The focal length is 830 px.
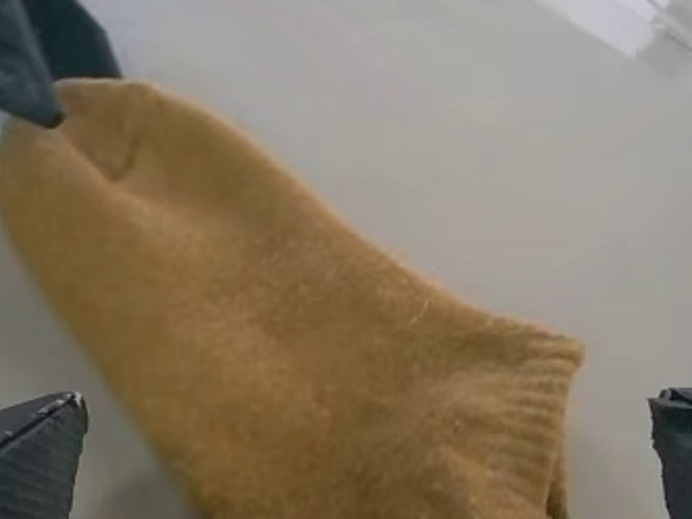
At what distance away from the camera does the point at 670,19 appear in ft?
1.166

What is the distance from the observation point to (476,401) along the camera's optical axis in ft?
0.534

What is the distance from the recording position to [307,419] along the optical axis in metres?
0.159

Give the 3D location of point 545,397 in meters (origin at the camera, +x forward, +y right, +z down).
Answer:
(0.165, 0.039, 0.028)

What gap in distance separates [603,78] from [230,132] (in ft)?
0.530

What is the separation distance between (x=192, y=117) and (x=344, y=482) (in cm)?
11.2

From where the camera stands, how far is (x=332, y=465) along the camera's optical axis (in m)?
0.151

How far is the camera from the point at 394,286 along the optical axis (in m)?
0.184

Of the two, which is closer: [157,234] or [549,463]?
[549,463]

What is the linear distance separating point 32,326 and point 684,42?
0.279 metres

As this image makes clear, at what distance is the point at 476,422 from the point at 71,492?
0.280 feet

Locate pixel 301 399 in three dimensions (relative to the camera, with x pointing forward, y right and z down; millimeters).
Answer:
(162, -9, 28)

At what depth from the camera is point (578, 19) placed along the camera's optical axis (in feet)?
1.123

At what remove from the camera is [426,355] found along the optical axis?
0.178m

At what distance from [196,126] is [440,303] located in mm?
81

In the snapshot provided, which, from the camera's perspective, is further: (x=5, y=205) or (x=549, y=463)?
(x=5, y=205)

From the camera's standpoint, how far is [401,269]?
18.8cm

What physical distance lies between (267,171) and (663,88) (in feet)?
0.593

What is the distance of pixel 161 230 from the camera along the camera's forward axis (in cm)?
19.1

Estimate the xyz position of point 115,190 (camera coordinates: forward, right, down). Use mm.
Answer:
(204, -57, -17)
